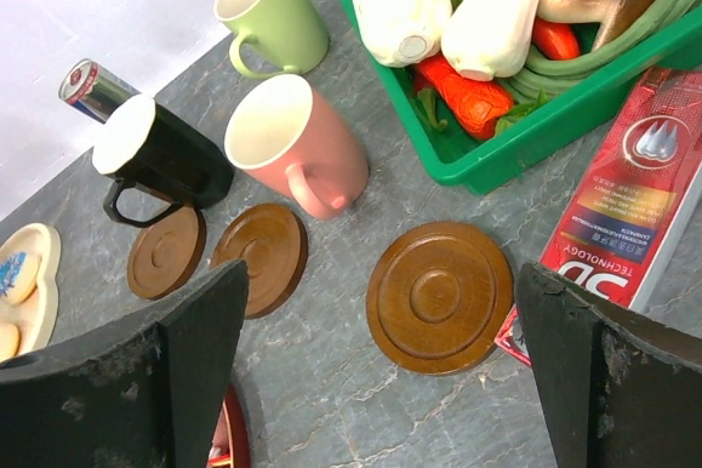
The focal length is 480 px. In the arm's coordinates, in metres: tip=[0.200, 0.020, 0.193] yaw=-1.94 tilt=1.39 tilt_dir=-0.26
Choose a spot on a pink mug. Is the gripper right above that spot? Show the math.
Pink mug: pixel (303, 136)
Spot straight below the gripper: (510, 353)
Offset right in the image: about -0.108 m
Offset up in the image: about 0.149 m
Image right, in the arm's axes = (cos(yaw), sin(yaw)) = (cos(-1.94), sin(-1.94)) = (-0.361, -0.933)
Image up, in the arm's axes = (-sin(yaw), cos(yaw)) = (0.933, -0.361)
Move = offset right * image right + offset up * image up = -0.108 * (-0.361, -0.933) + 0.149 * (0.933, -0.361) = (0.178, 0.047) m
Target = tip + move = (0.200, 0.020) + (0.178, 0.047) = (0.378, 0.067) m
Distance to move = sqrt(0.178^2 + 0.047^2) = 0.184 m
Lined up (within 0.02 m)? 0.184 >= 0.02, so no
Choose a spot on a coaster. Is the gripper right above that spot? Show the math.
Coaster: pixel (440, 283)
Spot straight below the gripper: (510, 353)
Offset right in the image: about -0.051 m
Offset up in the image: about 0.060 m
Image right, in the arm's axes = (cos(yaw), sin(yaw)) = (cos(-1.94), sin(-1.94)) = (-0.361, -0.933)
Image up, in the arm's axes = (-sin(yaw), cos(yaw)) = (0.933, -0.361)
Move = offset right * image right + offset up * image up = -0.051 * (-0.361, -0.933) + 0.060 * (0.933, -0.361) = (0.074, 0.026) m
Target = tip + move = (0.200, 0.020) + (0.074, 0.026) = (0.274, 0.046) m
Distance to move = sqrt(0.074^2 + 0.026^2) = 0.078 m
Lined up (within 0.02 m)? 0.078 >= 0.02, so no
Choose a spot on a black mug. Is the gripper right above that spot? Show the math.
Black mug: pixel (149, 152)
Spot straight below the gripper: (510, 353)
Offset right in the image: about -0.279 m
Offset up in the image: about 0.191 m
Image right, in the arm's axes = (cos(yaw), sin(yaw)) = (cos(-1.94), sin(-1.94)) = (-0.361, -0.933)
Image up, in the arm's axes = (-sin(yaw), cos(yaw)) = (0.933, -0.361)
Move = offset right * image right + offset up * image up = -0.279 * (-0.361, -0.933) + 0.191 * (0.933, -0.361) = (0.279, 0.191) m
Target = tip + move = (0.200, 0.020) + (0.279, 0.191) = (0.479, 0.211) m
Distance to move = sqrt(0.279^2 + 0.191^2) = 0.338 m
Lined up (within 0.02 m)? 0.338 >= 0.02, so no
